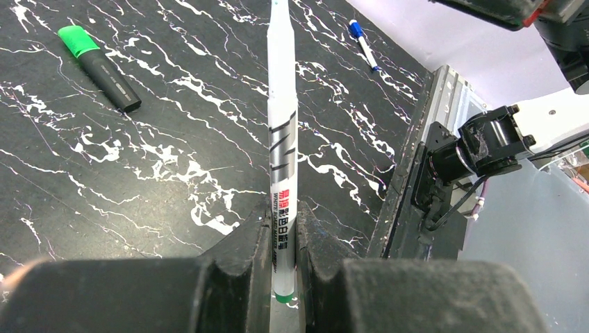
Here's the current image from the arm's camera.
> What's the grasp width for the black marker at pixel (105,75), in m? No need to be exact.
Approximately 0.03 m.
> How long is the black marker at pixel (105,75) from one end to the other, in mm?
Somewhere around 112 mm.
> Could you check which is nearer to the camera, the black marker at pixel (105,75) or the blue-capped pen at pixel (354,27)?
Looks like the black marker.
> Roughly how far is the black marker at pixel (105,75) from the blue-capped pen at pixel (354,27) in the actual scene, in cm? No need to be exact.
The distance is about 44 cm.
